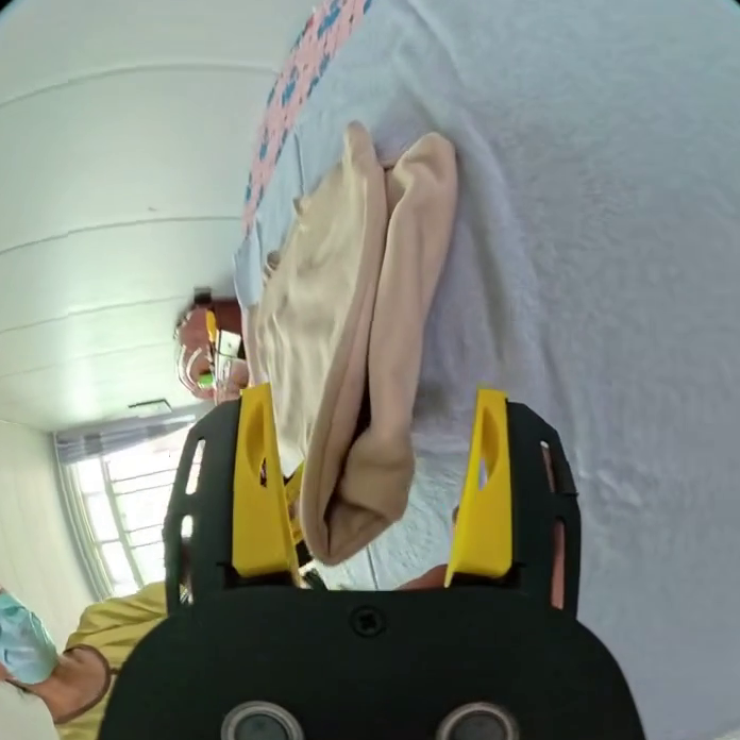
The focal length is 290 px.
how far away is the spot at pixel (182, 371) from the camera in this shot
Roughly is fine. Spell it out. Seventy-seven inches
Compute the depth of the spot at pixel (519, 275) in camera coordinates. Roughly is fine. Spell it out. Six inches
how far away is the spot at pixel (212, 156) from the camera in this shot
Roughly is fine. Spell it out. Twenty-five inches
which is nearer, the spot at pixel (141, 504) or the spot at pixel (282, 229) The spot at pixel (282, 229)
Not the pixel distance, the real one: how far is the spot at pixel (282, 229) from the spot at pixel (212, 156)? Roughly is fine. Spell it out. Nineteen inches
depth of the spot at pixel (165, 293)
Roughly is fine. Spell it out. Forty-five inches
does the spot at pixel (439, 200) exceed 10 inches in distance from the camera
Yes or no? No
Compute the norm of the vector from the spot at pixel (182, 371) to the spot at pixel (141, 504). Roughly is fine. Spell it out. Seventy-nine inches
